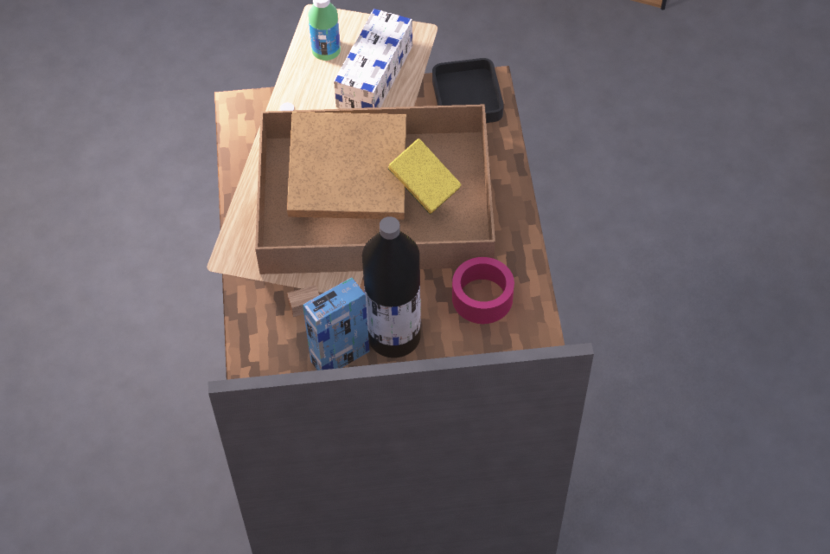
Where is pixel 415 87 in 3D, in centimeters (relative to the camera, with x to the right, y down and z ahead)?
(0.1, -35.4, 261.0)

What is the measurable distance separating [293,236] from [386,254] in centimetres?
38.7

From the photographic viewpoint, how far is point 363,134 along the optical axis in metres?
2.415

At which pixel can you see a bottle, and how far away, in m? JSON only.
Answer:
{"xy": [324, 30], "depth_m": 2.583}

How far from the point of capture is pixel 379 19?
260.9cm

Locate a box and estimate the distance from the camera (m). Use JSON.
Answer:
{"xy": [373, 61], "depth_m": 2.550}

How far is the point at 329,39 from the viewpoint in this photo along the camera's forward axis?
2.606 m

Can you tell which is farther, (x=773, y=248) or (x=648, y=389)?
(x=773, y=248)

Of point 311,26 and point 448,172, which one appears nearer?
point 448,172

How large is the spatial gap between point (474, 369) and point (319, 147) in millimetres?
543

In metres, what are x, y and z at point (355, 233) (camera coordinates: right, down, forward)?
(-0.103, -0.076, 2.422)

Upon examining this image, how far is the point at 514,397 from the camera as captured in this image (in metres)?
2.178

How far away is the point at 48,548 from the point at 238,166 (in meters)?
0.933

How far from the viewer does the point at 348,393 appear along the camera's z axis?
2108 mm

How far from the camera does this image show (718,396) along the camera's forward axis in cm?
303.2

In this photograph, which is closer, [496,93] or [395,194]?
[395,194]

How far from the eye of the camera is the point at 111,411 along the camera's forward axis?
3026 mm

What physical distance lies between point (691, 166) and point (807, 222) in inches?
12.08

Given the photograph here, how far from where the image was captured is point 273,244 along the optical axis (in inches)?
94.89
